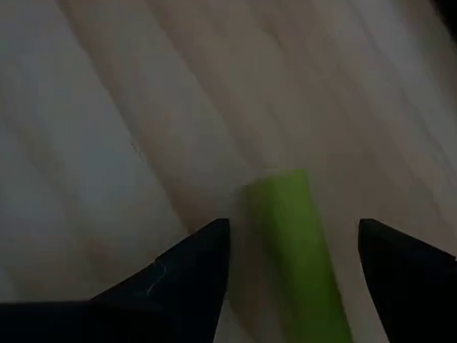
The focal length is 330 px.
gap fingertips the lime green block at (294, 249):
0.6 cm
